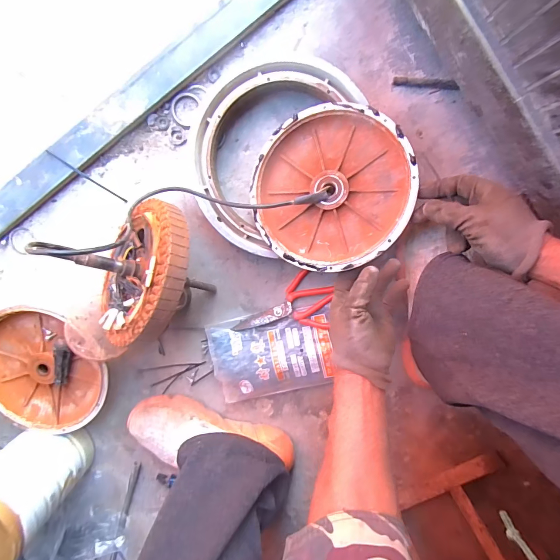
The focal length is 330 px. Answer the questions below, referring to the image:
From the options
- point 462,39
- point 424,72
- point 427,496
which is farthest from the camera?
point 427,496

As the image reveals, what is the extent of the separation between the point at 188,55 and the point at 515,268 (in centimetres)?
48.5

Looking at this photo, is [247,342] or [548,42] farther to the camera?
[247,342]

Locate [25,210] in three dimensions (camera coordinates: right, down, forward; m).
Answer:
(-0.382, -0.104, 0.495)

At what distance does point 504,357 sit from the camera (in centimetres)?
28.9

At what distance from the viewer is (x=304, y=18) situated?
1.472 feet

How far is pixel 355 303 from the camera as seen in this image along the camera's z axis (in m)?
0.398

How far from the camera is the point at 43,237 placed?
529 mm

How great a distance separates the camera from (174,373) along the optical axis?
563 mm

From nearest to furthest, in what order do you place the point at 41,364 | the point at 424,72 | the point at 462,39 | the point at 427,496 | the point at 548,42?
the point at 548,42, the point at 462,39, the point at 424,72, the point at 41,364, the point at 427,496

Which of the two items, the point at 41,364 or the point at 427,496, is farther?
the point at 427,496

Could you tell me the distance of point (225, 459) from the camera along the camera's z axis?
1.500 feet

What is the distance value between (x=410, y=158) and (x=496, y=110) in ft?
0.415

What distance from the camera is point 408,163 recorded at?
0.407m

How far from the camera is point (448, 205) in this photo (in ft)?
1.204

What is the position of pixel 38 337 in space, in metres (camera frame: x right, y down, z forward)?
(-0.387, 0.093, 0.529)

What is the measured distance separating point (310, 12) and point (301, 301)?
40.7 cm

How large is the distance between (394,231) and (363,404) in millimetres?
212

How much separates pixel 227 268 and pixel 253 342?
0.416 ft

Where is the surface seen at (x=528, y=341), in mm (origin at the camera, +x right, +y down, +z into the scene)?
(196, 49, 261)

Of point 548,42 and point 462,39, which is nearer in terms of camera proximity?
point 548,42

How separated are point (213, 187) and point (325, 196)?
158mm

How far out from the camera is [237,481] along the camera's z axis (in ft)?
1.434
